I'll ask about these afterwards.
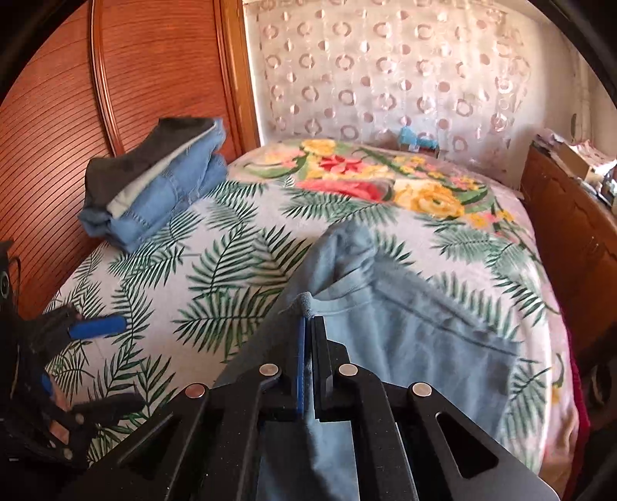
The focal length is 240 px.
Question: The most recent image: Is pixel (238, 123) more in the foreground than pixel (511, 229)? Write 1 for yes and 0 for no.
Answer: 0

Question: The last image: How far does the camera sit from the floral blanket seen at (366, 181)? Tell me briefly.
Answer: That's 932 mm.

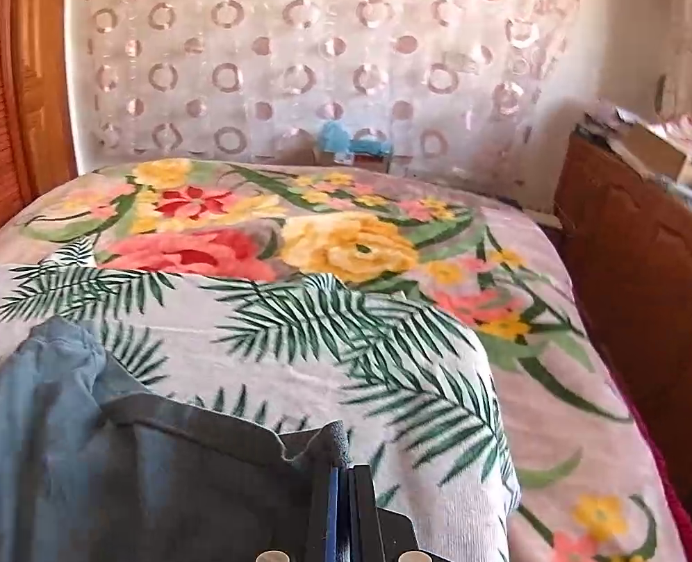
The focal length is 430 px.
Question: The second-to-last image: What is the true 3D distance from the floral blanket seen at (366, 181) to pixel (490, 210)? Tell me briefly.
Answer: Approximately 520 mm.

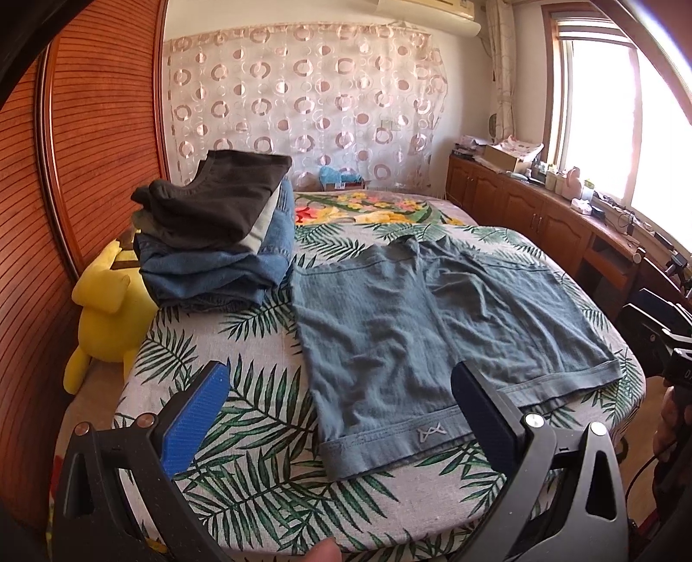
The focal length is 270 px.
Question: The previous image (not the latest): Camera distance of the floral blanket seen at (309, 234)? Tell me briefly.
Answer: Close to 959 mm.

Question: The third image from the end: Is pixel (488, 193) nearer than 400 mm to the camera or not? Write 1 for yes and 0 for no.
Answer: 0

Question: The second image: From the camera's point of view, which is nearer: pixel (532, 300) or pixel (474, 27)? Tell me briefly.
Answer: Pixel (532, 300) is nearer the lens.

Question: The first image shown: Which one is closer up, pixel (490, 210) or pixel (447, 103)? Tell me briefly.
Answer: That would be pixel (490, 210).

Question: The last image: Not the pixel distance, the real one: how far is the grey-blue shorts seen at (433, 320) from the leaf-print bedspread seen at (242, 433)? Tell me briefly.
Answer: About 214 mm apart.

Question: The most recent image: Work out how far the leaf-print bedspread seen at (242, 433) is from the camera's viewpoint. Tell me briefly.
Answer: Around 176 mm.

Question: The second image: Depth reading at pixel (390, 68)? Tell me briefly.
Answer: It's 1925 mm away.

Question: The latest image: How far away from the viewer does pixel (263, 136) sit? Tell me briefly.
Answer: The depth is 1763 mm.

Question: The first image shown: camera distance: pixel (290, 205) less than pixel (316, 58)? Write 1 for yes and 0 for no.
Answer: 1

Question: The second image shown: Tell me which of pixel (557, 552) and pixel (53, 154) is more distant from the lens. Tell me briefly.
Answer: Pixel (53, 154), by depth.

